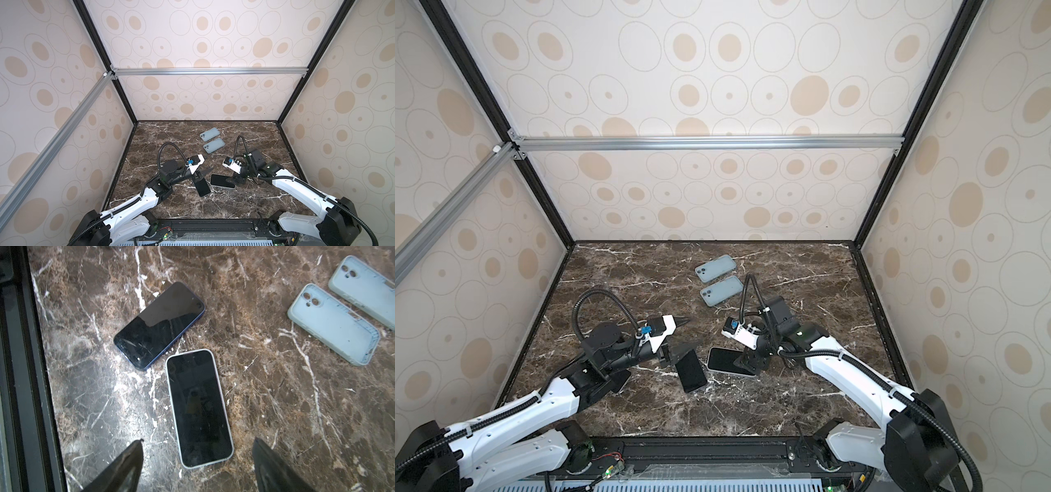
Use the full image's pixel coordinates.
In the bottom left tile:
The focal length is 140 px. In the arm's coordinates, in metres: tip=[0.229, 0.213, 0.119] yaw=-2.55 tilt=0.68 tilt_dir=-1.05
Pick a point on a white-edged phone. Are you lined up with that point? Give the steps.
White-edged phone: pixel (198, 408)
Spot straight below the gripper: (192, 422)
Gap right in the image ≈ 0.010 m
Gap up in the image ≈ 0.019 m
Image right, in the arm's axes = (cos(yaw), sin(yaw)) = (cos(-2.55), sin(-2.55)) = (-0.830, -0.558)
Image up, in the arm's axes = (-sin(yaw), cos(yaw)) = (0.558, -0.830)
Move = gap right × image right + gap up × image up = 0.010 × (-0.830, -0.558) + 0.019 × (0.558, -0.830) = (0.002, -0.021) m
Target = tip + move = (0.229, 0.213) + (0.002, -0.021) = (0.231, 0.192) m
Length of the move = √(0.002² + (-0.021)²) = 0.021 m
Lined up (within 0.02 m)? 0.021 ≥ 0.02, so no
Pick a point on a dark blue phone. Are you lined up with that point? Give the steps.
Dark blue phone: pixel (160, 324)
Spot straight below the gripper: (192, 422)
Gap right in the image ≈ -0.051 m
Gap up in the image ≈ 0.141 m
Image right, in the arm's axes = (cos(yaw), sin(yaw)) = (cos(-2.55), sin(-2.55)) = (-0.830, -0.558)
Image up, in the arm's axes = (-sin(yaw), cos(yaw)) = (0.558, -0.830)
Move = gap right × image right + gap up × image up = -0.051 × (-0.830, -0.558) + 0.141 × (0.558, -0.830) = (0.121, -0.089) m
Target = tip + move = (0.229, 0.213) + (0.121, -0.089) = (0.350, 0.124) m
Length of the move = √(0.121² + (-0.089)²) = 0.150 m
Lined up (within 0.02 m)? 0.150 ≥ 0.02, so no
